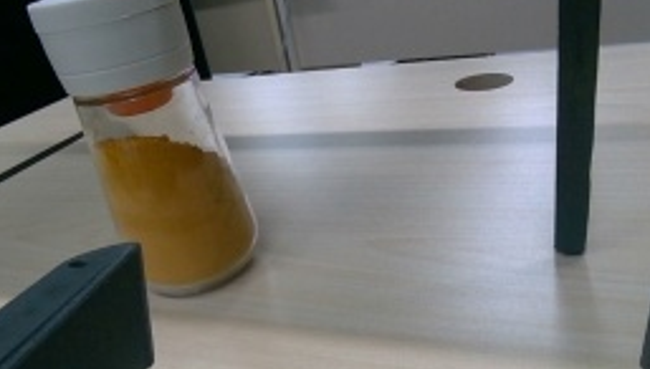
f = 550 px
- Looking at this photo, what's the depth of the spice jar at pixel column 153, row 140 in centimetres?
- 20.6 centimeters
